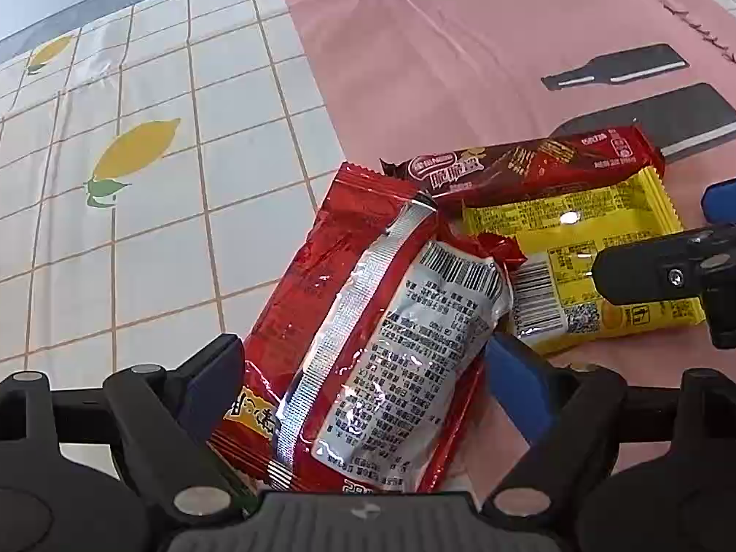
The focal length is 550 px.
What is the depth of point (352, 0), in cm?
34.1
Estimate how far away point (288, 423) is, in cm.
16.1
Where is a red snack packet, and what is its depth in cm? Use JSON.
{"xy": [363, 366], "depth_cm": 16.1}
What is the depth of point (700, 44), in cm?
28.2
